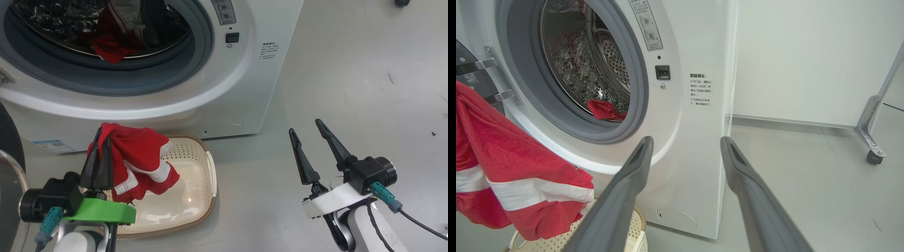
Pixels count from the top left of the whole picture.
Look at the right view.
(1) Please compute the straight-line distance between the basket at (639, 238) and the castor at (872, 154). Use centimeters. Answer in JSON.
Solution: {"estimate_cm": 86.8}
(2) Which object, the basket at (639, 238) or the castor at (872, 154), has more distance to the camera? Answer in JSON.
Solution: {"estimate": "castor"}
(3) Less than 40 cm from the camera: is that where pixel (781, 71) is? Answer in JSON.
Solution: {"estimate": false}
(4) Please report the distance between the lens and pixel (858, 31). Use centimeters. Answer in JSON.
Solution: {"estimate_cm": 54.6}
(5) I need the actual distance from pixel (515, 19) to pixel (853, 37), not the on-screen one. Use centimeters. Answer in JSON.
Solution: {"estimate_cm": 94.1}
(6) If I'm looking through this camera, how far away is pixel (515, 19)? Use centimeters. Answer in JSON.
Solution: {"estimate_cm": 28.7}
